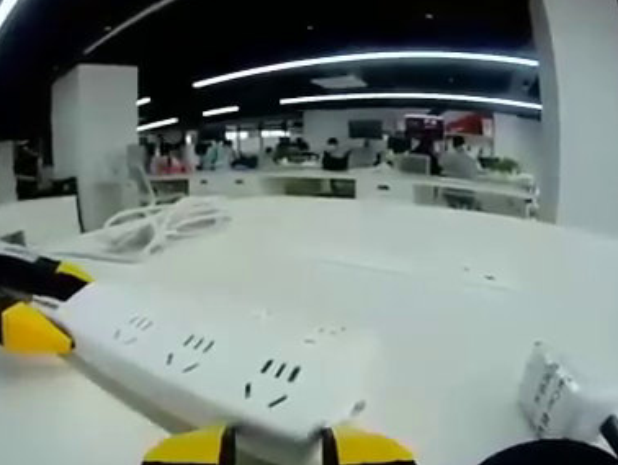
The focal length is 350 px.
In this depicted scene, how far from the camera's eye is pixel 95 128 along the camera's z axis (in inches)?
146.36

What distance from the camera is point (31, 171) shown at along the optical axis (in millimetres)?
3739

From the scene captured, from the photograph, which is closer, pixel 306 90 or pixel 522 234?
pixel 522 234

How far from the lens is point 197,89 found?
16.210ft

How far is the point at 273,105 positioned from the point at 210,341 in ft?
17.29

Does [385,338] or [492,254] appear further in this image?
[492,254]

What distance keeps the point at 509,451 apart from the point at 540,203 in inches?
116.88

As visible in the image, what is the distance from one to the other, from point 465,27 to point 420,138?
71.06 inches

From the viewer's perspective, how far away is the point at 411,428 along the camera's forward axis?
133mm

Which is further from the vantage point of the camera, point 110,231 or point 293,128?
point 293,128

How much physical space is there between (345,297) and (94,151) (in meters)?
4.56

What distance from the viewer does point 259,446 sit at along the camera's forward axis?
0.349 ft

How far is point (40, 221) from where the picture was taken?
5.257 ft

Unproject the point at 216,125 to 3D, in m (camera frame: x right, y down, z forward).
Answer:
(-1.395, -1.701, 5.077)

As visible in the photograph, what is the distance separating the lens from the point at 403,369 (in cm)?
18.0

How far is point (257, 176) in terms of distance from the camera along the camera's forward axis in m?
2.80

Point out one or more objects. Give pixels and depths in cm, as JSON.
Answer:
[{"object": "white charger", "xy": [558, 392], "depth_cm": 10.9}]

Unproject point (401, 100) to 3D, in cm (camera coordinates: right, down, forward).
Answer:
(139.5, -199.6, 480.4)
